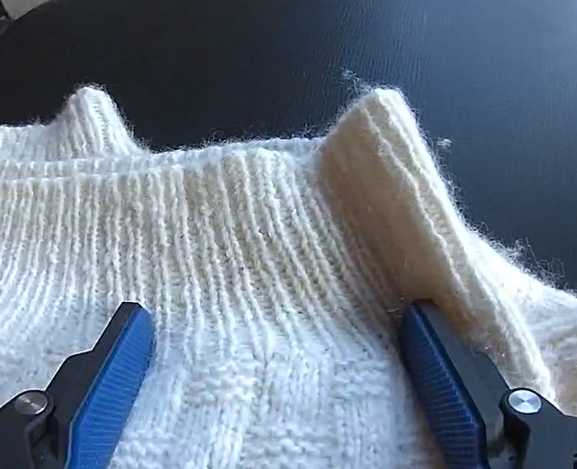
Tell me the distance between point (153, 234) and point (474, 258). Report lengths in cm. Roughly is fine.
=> Roughly 10 cm in a straight line.
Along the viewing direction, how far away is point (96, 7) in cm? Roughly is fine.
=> 28 cm or so.
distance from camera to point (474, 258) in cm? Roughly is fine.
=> Maybe 12 cm.
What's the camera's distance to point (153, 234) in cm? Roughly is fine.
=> I'd estimate 15 cm.
